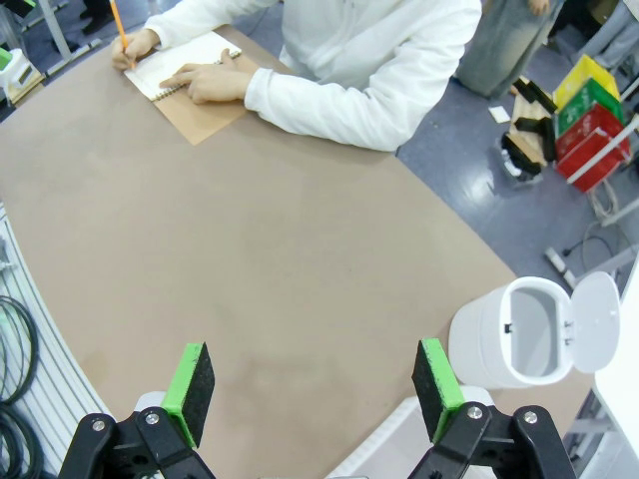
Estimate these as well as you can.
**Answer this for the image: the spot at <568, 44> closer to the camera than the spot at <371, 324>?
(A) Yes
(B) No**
(B) No

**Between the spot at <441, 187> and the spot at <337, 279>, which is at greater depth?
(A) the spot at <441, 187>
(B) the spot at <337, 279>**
(A) the spot at <441, 187>

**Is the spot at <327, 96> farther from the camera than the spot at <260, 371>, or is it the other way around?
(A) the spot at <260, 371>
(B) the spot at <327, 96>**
(B) the spot at <327, 96>

